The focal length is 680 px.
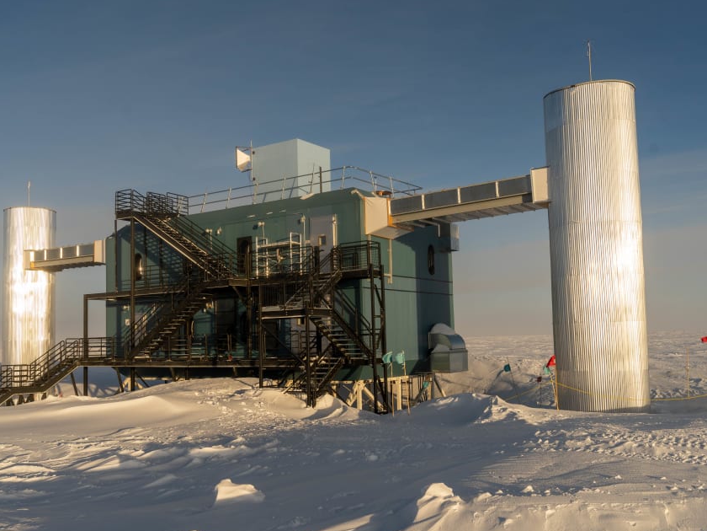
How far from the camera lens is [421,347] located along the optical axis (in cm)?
2993

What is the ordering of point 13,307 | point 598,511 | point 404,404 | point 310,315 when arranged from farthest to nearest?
point 13,307
point 404,404
point 310,315
point 598,511

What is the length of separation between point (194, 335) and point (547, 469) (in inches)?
890

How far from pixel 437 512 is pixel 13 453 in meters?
10.3

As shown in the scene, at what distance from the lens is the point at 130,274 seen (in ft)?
102

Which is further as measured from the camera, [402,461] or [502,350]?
[502,350]

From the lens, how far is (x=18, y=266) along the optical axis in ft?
122

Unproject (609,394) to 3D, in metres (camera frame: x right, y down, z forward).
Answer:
(8.06, 4.06, 21.75)

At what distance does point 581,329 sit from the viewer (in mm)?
22278

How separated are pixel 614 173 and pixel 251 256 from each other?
14.9 metres

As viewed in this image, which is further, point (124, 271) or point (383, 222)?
point (124, 271)

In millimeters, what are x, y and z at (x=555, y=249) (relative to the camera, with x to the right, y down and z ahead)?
(6713, -508, 22982)

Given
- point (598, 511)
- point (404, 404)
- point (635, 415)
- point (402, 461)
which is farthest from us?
point (404, 404)

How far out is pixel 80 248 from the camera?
3567 centimetres

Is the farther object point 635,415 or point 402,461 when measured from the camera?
point 635,415

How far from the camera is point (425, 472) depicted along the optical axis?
11713mm

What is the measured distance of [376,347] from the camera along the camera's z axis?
26.4 metres

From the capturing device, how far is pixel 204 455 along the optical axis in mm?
14346

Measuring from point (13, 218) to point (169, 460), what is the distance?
2883 centimetres

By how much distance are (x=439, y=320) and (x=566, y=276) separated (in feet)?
32.2

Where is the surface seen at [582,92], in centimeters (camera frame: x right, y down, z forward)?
(747, -566, 2284)

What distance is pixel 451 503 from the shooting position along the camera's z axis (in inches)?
333

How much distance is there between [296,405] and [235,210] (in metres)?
11.0
